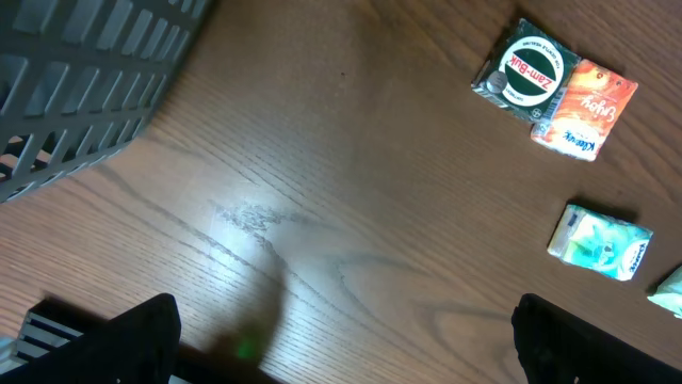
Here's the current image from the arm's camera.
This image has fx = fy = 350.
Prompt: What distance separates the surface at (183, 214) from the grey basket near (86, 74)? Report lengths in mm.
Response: about 179 millimeters

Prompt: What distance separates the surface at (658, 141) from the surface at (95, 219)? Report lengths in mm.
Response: about 546 millimeters

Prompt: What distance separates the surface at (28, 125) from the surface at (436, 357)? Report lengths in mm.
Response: about 390 millimeters

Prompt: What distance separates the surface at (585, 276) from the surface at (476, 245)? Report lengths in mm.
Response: about 125 millimeters

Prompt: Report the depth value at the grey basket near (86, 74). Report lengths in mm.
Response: about 172 millimeters

